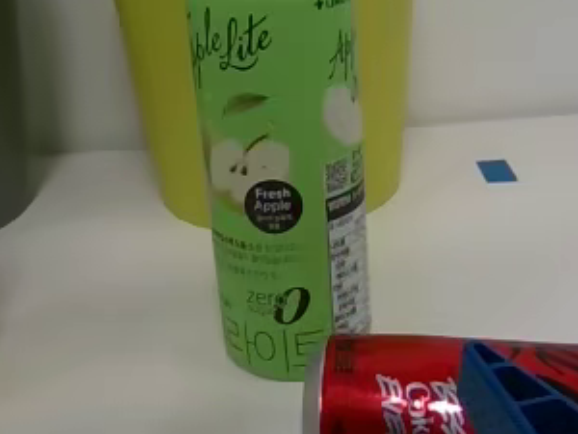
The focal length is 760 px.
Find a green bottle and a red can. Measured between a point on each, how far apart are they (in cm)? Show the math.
Green bottle: at (272, 24), depth ≈ 25.6 cm
Red can: at (368, 423), depth ≈ 21.5 cm
Offset in the image plane ≈ 12.3 cm
Depth offset = 25.6 − 21.5 = 4.1 cm
Total distance = √(offset in the image plane² + depth offset²) = √(12.3² + 4.1²) = 13.0 cm
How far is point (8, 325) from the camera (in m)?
0.38
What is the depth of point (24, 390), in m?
0.32
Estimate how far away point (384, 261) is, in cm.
39.5
